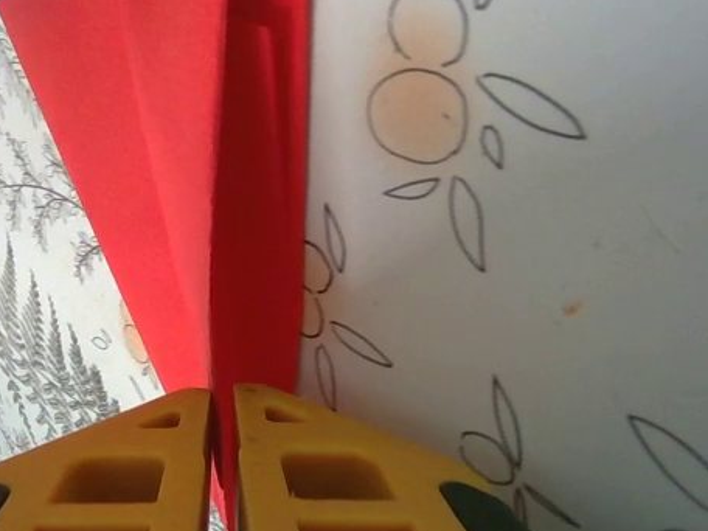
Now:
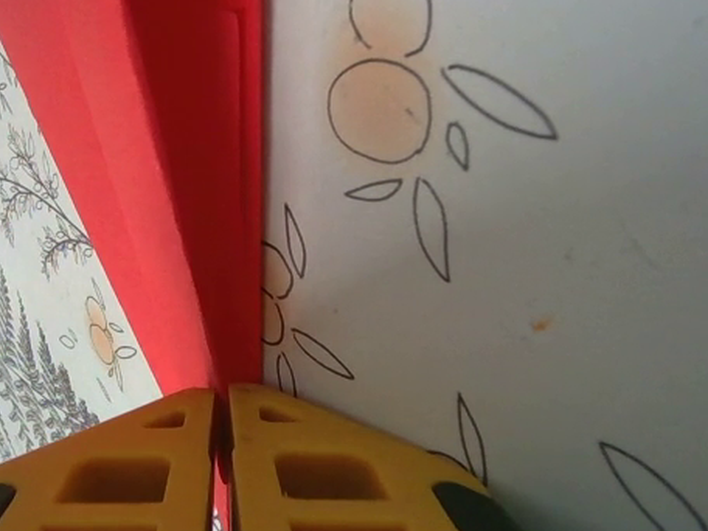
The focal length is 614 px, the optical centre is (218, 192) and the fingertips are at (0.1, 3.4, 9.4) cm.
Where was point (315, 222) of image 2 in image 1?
[354, 220]
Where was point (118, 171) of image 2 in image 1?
[164, 176]
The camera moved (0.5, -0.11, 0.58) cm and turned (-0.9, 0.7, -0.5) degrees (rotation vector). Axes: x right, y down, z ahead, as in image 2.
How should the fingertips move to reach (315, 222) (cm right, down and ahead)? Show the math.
Same point in image 1: (354, 220)
Lens distortion: small
Without the rotation = (354, 220) rotated by (0.9, -0.7, 0.5) degrees = (346, 211)
Shift in x = 346 − 315 = 31 px
Pixels from centre = 346 − 218 = 128 px
Depth = (focal length × move right − pixels from centre × move ahead) ÷ shift = (614 × 0.5 − 128 × 0.58) ÷ 31 = (307 − 74.24) ÷ 31 = 232.76 ÷ 31 = 7.5 cm
Right of the camera = (x − centre x) × depth ÷ focal length = (315 − 218) × 7.5 ÷ 614 = 1.2 cm
Down from the camera = (y − centre y) × depth ÷ focal length = (222 − 192) × 7.5 ÷ 614 = 0.4 cm
From the fingertips = (right, down, depth) − fingertips = (1.2, 0.4, 7.5) − (0.1, 3.4, 9.4) = (1.1, -3.0, -1.9) cm
Between the fingers? no
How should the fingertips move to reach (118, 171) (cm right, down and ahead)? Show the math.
Same point in image 1: (164, 176)
Lens distortion: small
Without the rotation = (164, 176) rotated by (0.9, -0.7, 0.5) degrees = (157, 166)
Shift in x = 157 − 118 = 39 px
Pixels from centre = 157 − 218 = -61 px
Depth = (focal length × move right − pixels from centre × move ahead) ÷ shift = (614 × 0.5 − (-61) × 0.58) ÷ 39 = (307 − (-35.38)) ÷ 39 = 342.38 ÷ 39 = 8.8 cm
Right of the camera = (x − centre x) × depth ÷ focal length = (118 − 218) × 8.8 ÷ 614 = -1.4 cm
Down from the camera = (y − centre y) × depth ÷ focal length = (171 − 192) × 8.8 ÷ 614 = -0.3 cm
From the fingertips = (right, down, depth) − fingertips = (-1.4, -0.3, 8.8) − (0.1, 3.4, 9.4) = (-1.5, -3.7, -0.6) cm
Between the fingers? no
